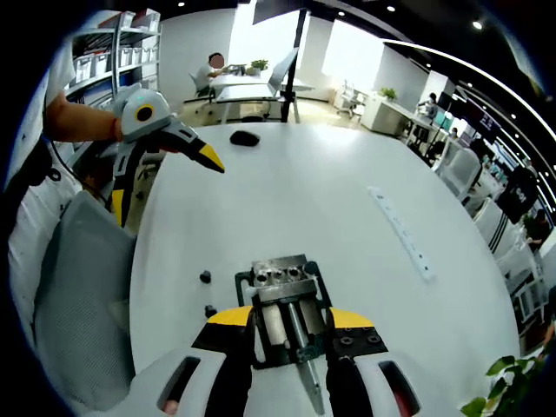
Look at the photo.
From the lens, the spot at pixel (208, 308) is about 224 mm away.
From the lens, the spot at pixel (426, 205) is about 503 mm away.
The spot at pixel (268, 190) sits 415 mm from the camera.
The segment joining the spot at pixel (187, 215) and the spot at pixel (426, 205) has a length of 712 mm.
